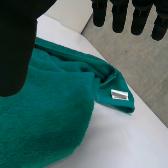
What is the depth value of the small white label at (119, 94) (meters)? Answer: around 0.362 meters
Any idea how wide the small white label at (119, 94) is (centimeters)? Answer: around 2.2 centimeters
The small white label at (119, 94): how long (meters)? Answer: around 0.044 meters
